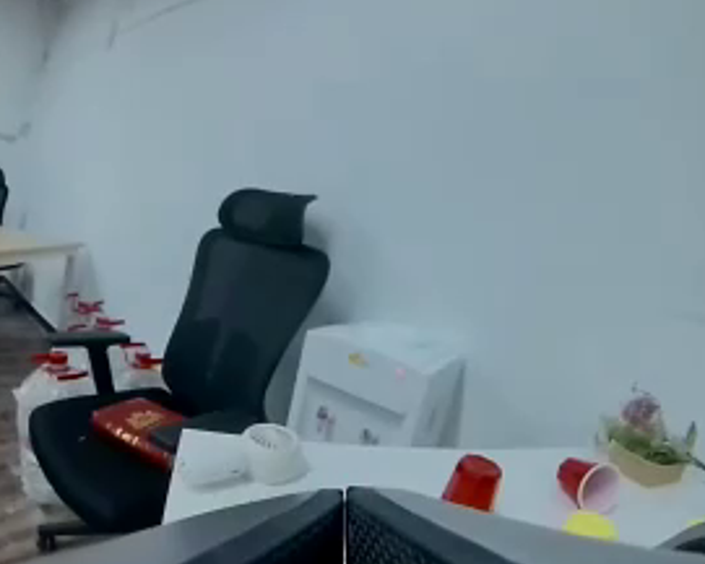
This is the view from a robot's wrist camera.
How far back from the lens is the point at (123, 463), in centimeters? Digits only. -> 78.7
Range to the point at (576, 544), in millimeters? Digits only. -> 66
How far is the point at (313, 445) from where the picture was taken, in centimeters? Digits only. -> 51.7
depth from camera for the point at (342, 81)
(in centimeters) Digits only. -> 122.1
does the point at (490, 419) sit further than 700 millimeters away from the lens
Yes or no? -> Yes.
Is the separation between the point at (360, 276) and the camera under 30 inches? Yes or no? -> No.
